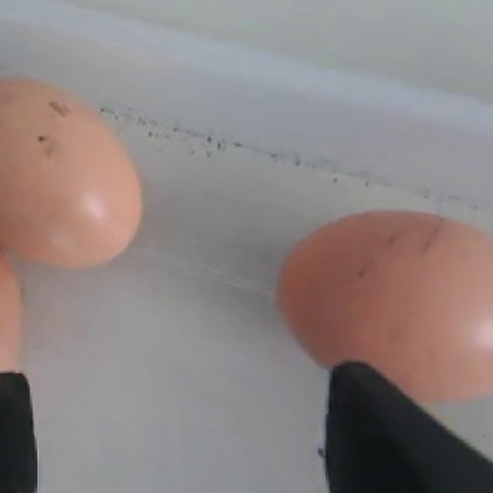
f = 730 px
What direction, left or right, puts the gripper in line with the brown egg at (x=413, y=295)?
From what I can see, right.
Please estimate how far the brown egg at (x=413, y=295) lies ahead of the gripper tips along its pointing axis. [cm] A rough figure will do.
Something like 4 cm.
